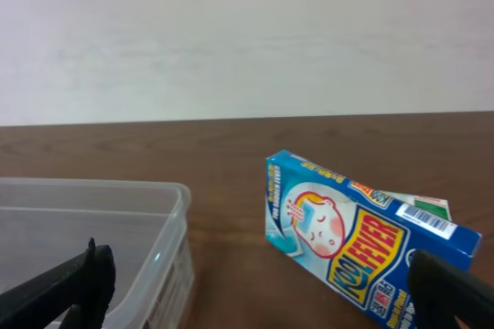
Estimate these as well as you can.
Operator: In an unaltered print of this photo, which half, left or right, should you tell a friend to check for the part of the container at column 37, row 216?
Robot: left
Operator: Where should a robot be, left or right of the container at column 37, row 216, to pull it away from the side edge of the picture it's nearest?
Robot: right
